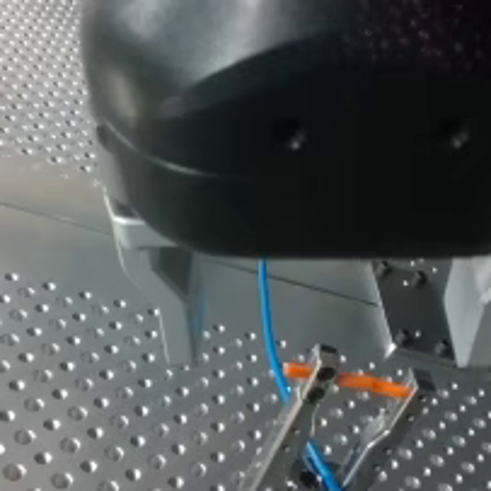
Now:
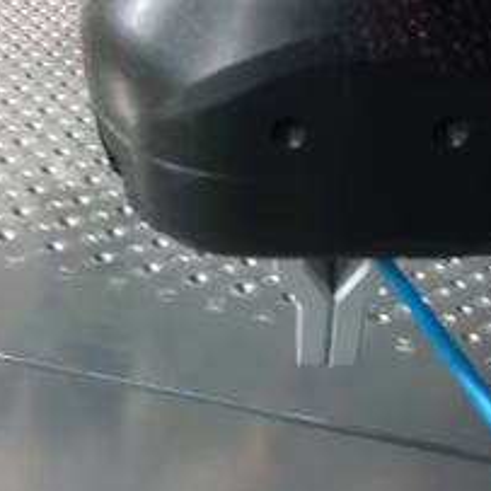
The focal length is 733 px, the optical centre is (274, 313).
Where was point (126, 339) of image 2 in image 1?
out of view
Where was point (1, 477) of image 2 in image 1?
out of view
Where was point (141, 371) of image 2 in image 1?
out of view
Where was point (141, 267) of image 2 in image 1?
out of view
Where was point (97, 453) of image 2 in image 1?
out of view
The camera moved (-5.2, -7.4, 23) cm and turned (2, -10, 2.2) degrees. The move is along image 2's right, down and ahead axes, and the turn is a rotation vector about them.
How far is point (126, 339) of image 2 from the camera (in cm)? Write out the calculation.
Match in image 1: out of view, so can't triangulate
Depth by eye: about 26.8 cm
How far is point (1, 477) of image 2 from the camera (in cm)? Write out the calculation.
Match in image 1: out of view, so can't triangulate
Depth by eye: about 21.1 cm
